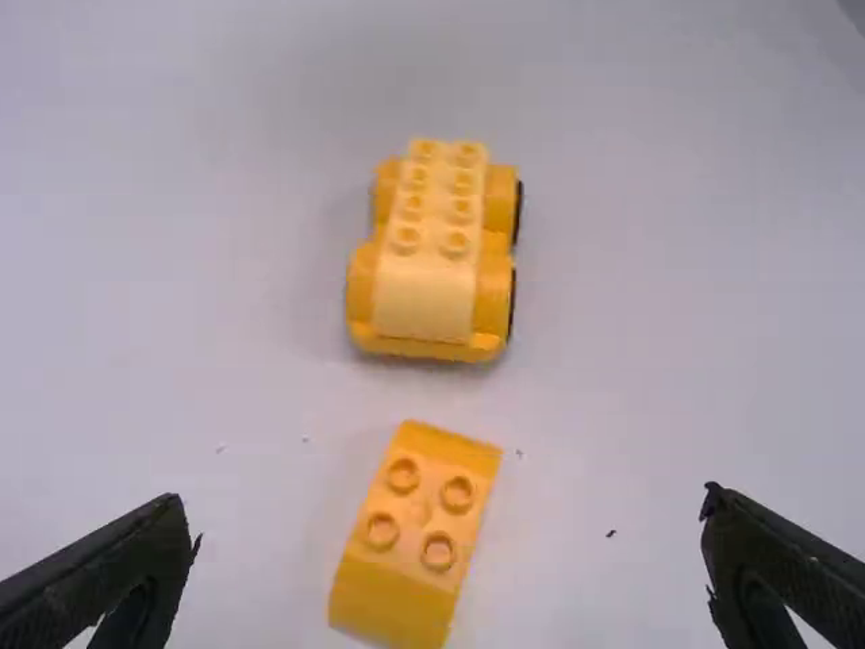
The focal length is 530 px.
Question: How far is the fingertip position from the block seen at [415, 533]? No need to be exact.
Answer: It's 5 cm.

